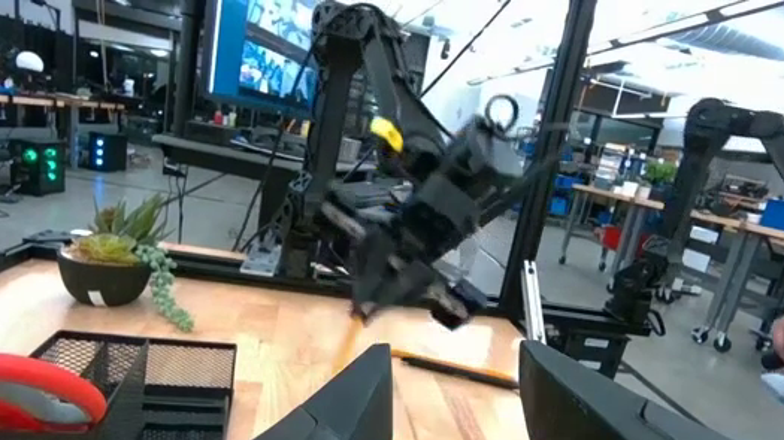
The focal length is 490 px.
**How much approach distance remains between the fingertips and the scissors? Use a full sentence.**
The approach-axis offset between the TCP and the scissors is 74 millimeters.

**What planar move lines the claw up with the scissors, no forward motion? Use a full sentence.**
To point right at the scissors, I need to shift 176 millimeters left and 58 millimeters down.

